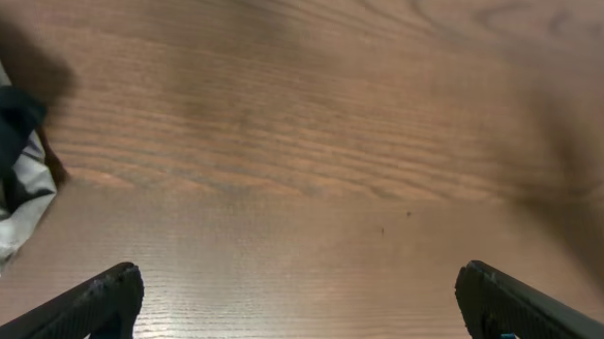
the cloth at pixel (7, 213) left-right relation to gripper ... left
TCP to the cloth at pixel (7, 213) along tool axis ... 12.7 centimetres
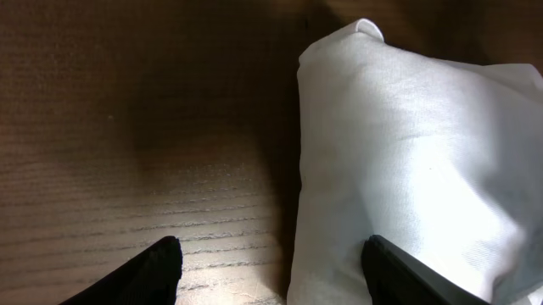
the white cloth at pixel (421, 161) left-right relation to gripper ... right
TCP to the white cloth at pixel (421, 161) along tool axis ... 2.7 centimetres
